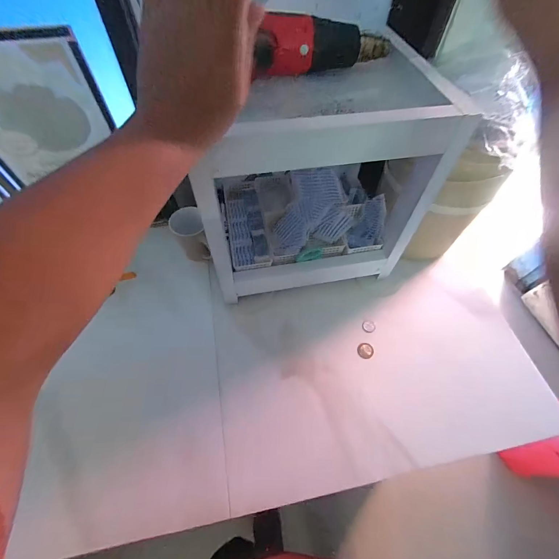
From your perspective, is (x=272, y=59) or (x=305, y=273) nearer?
(x=272, y=59)

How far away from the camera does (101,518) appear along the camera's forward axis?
44.2cm

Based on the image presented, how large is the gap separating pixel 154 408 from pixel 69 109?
1.815 feet

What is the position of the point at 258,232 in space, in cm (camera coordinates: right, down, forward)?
(-4.3, -9.4, 58.6)

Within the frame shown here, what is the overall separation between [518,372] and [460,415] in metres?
0.106

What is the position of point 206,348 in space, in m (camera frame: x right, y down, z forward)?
(-0.160, 0.151, 0.635)

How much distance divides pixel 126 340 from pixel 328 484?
0.426 m

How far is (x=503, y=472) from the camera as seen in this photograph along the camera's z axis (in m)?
0.480

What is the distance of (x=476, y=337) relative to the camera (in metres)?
0.470

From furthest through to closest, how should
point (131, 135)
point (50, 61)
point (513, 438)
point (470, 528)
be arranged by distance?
point (470, 528) → point (50, 61) → point (513, 438) → point (131, 135)

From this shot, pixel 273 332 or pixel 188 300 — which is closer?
pixel 273 332

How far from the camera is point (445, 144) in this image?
1.232ft

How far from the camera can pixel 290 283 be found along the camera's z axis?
0.583m

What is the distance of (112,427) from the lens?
50.2 cm

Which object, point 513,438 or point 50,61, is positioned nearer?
point 513,438

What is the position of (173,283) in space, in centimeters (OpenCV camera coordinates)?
(-22.5, 0.9, 62.1)

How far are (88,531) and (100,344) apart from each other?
271mm

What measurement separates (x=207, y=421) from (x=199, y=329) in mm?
188

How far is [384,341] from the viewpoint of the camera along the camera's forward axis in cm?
55.8

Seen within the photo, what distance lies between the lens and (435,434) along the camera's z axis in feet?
1.507

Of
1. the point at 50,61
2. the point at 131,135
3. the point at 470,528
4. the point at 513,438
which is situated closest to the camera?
the point at 131,135

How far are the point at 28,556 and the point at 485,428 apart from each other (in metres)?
0.645

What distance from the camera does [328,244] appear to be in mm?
575
